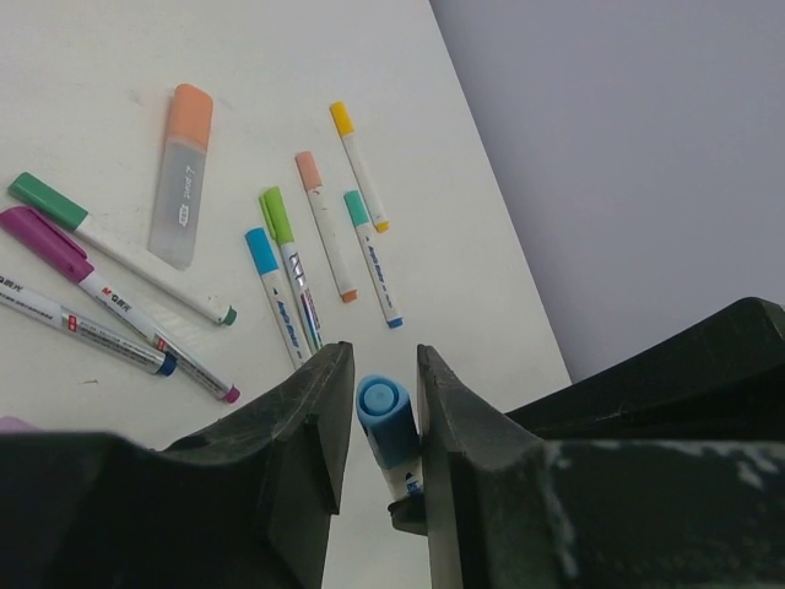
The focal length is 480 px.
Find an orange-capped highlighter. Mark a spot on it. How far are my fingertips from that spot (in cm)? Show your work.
Where the fingertips would meet: at (383, 351), depth ≈ 15.0 cm
Orange-capped highlighter: at (182, 172), depth ≈ 27.5 cm
Forward = object depth - fingertip depth = 27.5 - 15.0 = 12.5 cm
Right of the fingertips ≈ -12.0 cm
Down from the fingertips ≈ -8.9 cm
Distance = sqrt(forward^2 + right^2 + down^2) = sqrt(12.5^2 + (-12.0)^2 + (-8.9)^2) = 19.5 cm
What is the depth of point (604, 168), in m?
0.66
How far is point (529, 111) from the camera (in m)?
0.70
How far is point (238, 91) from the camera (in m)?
0.35
